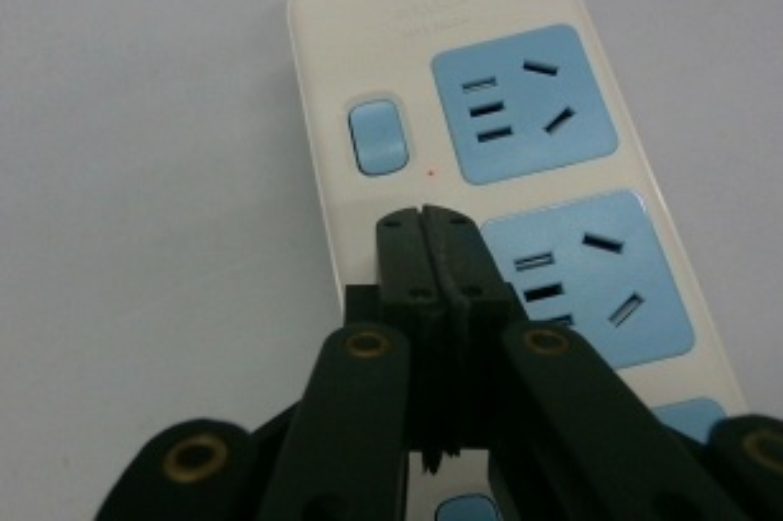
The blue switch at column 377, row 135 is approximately 11 mm in width.
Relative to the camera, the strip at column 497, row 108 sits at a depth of 122 mm.
